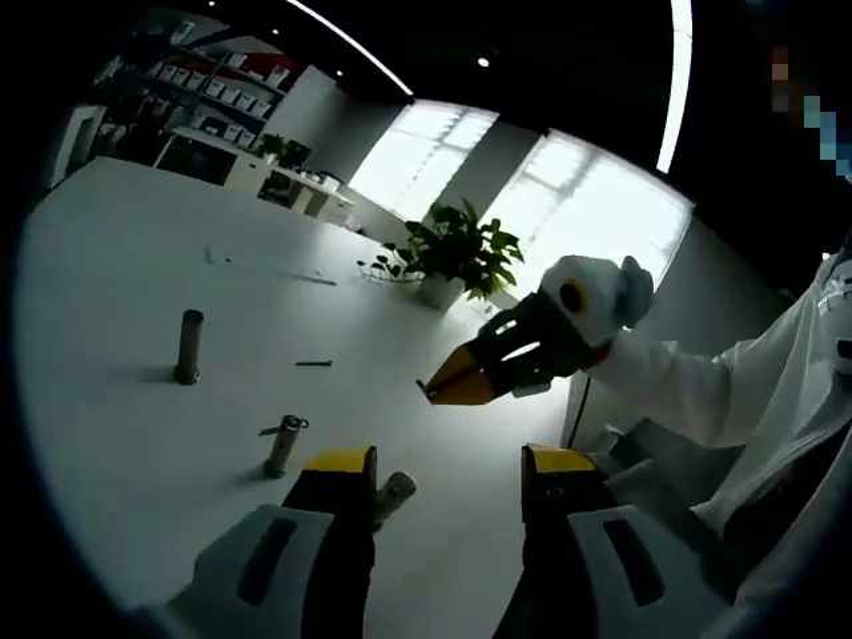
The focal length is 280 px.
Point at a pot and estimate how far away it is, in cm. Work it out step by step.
Pixel: (439, 293)
Edges: (417, 290), (459, 295)
Span in pixels = √((459 - 417)² + (295 - 290)²) = 42 px
Real span ≈ 14.1 cm
Distance = focal length · real span / span in pixels = 280 · 14.1 / 42 = 94.0 cm
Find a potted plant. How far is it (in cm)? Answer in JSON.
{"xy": [273, 145], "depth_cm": 222.0}
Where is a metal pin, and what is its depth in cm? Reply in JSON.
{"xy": [290, 425], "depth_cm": 15.1}
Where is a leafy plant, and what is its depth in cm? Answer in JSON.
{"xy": [450, 246], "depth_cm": 86.1}
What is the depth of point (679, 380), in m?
0.227
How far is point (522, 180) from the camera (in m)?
2.564
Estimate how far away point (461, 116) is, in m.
3.024
